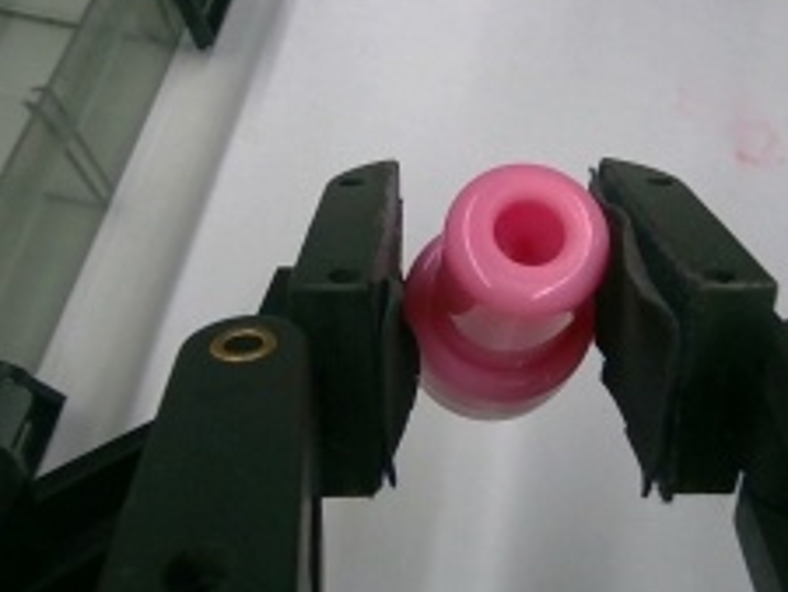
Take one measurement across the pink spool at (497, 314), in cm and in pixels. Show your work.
Physical size ≈ 3.4 cm
Edge pixels: (478, 414), (527, 167)
Size in pixels = √((527 − 478)² + (414 − 167)²) = 252 px
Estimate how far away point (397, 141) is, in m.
0.192
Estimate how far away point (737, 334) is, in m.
0.076
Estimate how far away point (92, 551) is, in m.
0.065
